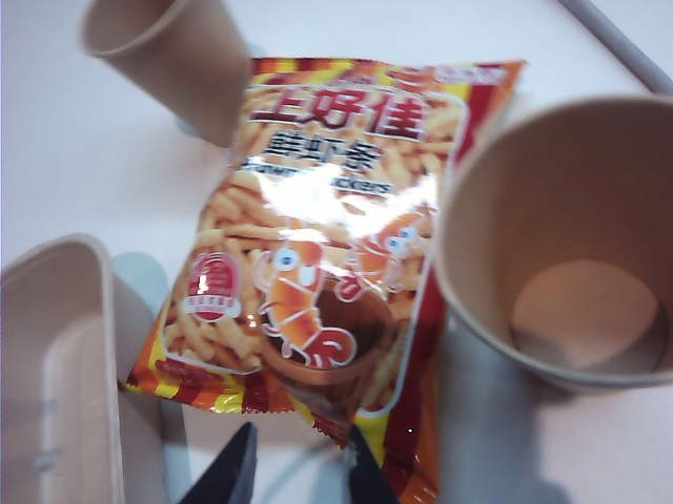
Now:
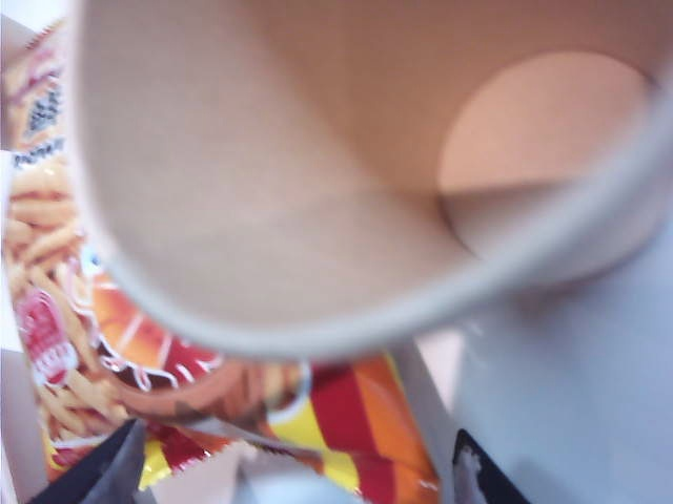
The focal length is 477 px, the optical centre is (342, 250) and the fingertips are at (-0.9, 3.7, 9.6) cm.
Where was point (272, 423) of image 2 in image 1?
[358, 416]
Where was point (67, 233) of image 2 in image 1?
[271, 233]
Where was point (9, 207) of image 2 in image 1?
[224, 187]
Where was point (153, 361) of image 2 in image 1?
[299, 343]
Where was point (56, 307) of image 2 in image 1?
[238, 273]
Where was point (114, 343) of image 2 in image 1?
[277, 319]
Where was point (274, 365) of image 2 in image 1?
[379, 383]
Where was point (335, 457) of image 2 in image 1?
[380, 452]
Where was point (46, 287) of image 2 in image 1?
[236, 256]
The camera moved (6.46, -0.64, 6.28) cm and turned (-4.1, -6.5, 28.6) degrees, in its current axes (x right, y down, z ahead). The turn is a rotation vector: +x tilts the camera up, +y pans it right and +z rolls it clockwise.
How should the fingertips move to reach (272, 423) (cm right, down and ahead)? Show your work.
Same point in image 1: (358, 416)
Lens distortion: small
Corrected for the turn = (358, 416) rotated by (4.1, 6.5, -28.6) degrees = (479, 342)
Parallax in x = 479 − 272 = 207 px
Pixels from centre = 479 − 342 = 137 px
Depth = (focal length × move right − pixels from centre × move ahead) ÷ parallax = (477 × 6.46 − 137 × 6.28) ÷ 207 = (3081.42 − 860.36) ÷ 207 = 2221.06 ÷ 207 = 10.7 cm
Right of the camera = (x − centre x) × depth ÷ focal length = (272 − 342) × 10.7 ÷ 477 = -1.6 cm
Down from the camera = (y − centre y) × depth ÷ focal length = (423 − 250) × 10.7 ÷ 477 = 3.9 cm
Offset = (right, down, depth) − fingertips = (-1.6, 3.9, 10.7) − (-0.9, 3.7, 9.6) = (-0.7, 0.2, 1.1) cm
Between the fingers? maybe
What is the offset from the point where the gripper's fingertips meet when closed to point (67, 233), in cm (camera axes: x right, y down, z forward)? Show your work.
Same point in image 1: (271, 233)
Lens distortion: small
Corrected for the turn = (271, 233) rotated by (4.1, 6.5, -28.6) degrees = (316, 223)
Parallax in x = 316 − 67 = 249 px
Pixels from centre = 316 − 342 = -26 px
Depth = (focal length × move right − pixels from centre × move ahead) ÷ parallax = (477 × 6.46 − (-26) × 6.28) ÷ 249 = (3081.42 − (-163.28)) ÷ 249 = 3244.7 ÷ 249 = 13.0 cm
Right of the camera = (x − centre x) × depth ÷ focal length = (67 − 342) × 13.0 ÷ 477 = -7.5 cm
Down from the camera = (y − centre y) × depth ÷ focal length = (233 − 250) × 13.0 ÷ 477 = -0.5 cm
Offset = (right, down, depth) − fingertips = (-7.5, -0.5, 13.0) − (-0.9, 3.7, 9.6) = (-6.6, -4.2, 3.4) cm
Between the fingers? no
